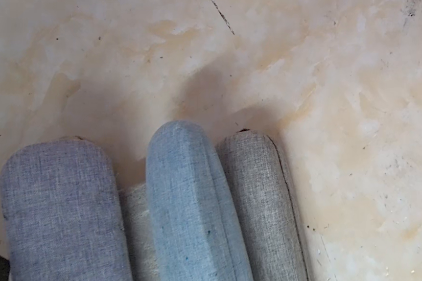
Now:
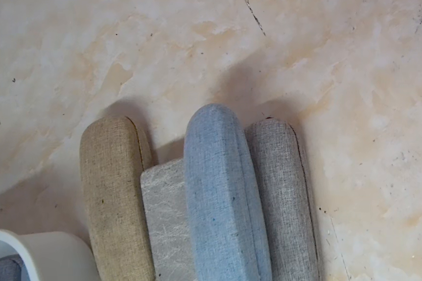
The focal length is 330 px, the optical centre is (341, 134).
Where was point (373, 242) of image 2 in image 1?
[368, 259]
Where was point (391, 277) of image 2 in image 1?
out of view
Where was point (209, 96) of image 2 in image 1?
[174, 106]
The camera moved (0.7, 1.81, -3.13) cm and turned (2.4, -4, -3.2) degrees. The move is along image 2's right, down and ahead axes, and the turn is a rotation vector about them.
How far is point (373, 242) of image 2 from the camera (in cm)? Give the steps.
Match in image 1: (368, 259)
Lens distortion: small, but non-square pixels can throw off triangulation
Estimated depth ≈ 29.4 cm
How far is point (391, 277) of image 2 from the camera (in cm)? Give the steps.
Match in image 1: out of view, so can't triangulate
Estimated depth ≈ 28.8 cm
